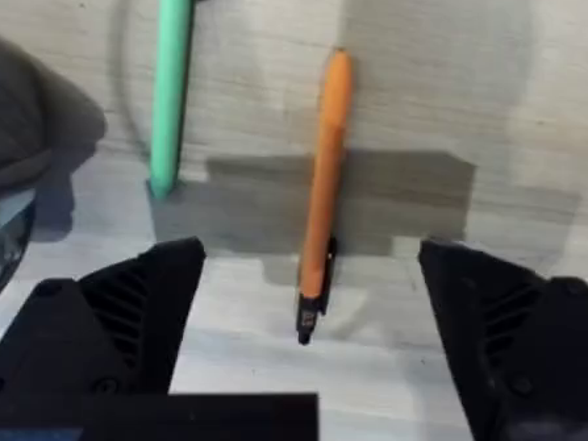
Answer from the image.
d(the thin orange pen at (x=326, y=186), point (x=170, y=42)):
0.081 metres
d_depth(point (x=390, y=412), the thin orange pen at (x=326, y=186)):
0.083 metres
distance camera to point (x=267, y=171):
0.208 metres
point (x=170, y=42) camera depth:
0.177 metres
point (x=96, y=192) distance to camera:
0.221 metres
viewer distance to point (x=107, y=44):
0.186 metres
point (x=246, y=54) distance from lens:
0.184 metres
